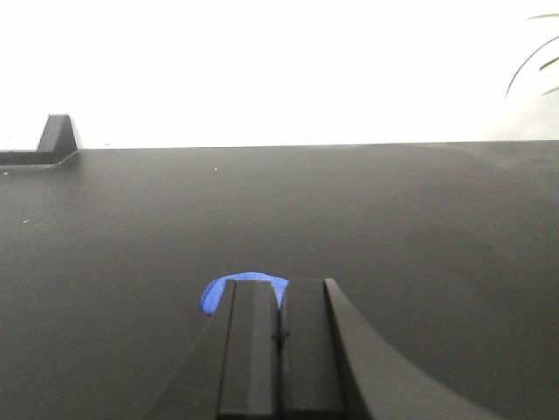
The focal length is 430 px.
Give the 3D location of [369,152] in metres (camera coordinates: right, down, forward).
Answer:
(0.171, -0.084, 0.822)

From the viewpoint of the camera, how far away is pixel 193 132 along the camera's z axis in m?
0.859

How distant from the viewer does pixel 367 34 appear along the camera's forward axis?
77.8cm

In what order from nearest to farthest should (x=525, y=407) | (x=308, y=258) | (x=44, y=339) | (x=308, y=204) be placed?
(x=525, y=407) → (x=44, y=339) → (x=308, y=258) → (x=308, y=204)

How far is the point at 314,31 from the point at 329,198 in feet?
1.076

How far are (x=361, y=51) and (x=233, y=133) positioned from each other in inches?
11.25

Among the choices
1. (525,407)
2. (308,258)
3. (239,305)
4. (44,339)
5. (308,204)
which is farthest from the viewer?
(308,204)

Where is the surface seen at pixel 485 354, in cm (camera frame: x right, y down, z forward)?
(16.2, 12.4, 34.4)

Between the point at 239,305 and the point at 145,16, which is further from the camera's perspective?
the point at 145,16

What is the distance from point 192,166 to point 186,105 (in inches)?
5.76

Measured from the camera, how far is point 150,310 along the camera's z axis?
15.46 inches

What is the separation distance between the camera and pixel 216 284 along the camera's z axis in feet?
1.320

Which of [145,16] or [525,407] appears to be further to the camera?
[145,16]

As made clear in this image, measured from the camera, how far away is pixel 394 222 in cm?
55.6

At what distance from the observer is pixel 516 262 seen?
47.2 centimetres

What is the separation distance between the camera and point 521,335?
36.5 centimetres

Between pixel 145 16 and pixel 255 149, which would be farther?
pixel 255 149

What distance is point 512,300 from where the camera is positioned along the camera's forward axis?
409 mm

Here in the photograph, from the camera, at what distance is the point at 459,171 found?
72.4 cm

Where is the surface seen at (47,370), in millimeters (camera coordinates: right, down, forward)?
(-172, 129, 326)

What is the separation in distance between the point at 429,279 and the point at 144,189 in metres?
0.432

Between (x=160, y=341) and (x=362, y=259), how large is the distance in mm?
228

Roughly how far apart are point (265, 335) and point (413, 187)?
2.014 ft
